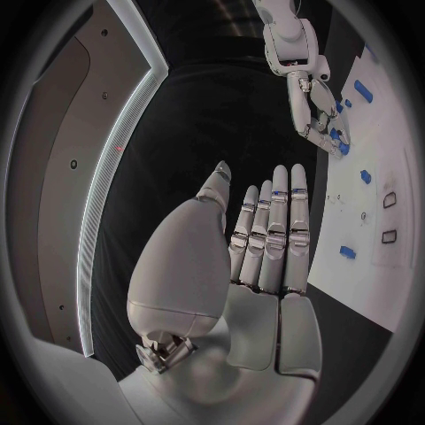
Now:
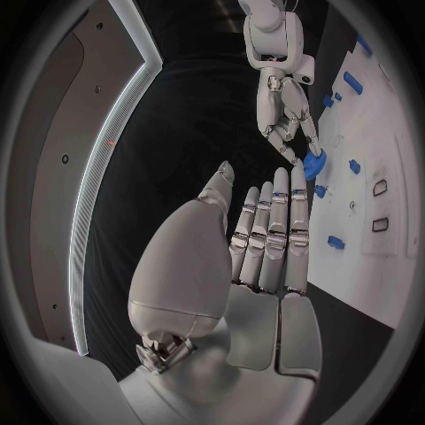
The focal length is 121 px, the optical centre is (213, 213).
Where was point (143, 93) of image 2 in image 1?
[150, 98]
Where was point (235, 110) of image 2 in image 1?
[242, 113]
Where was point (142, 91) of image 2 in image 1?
[149, 97]
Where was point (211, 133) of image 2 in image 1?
[218, 137]
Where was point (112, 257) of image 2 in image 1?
[120, 261]
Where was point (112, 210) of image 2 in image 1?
[121, 214]
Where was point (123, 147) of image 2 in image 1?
[131, 152]
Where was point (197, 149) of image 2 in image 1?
[205, 153]
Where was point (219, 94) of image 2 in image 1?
[225, 97]
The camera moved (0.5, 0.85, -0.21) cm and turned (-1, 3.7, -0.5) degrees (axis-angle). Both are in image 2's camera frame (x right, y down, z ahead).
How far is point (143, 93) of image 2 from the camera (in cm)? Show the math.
In image 1: (150, 98)
Lens distortion: too large to triangulate
Depth ≈ 95.6 cm
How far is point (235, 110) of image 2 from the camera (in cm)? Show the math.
In image 1: (242, 113)
Lens distortion: too large to triangulate
Depth ≈ 66.7 cm
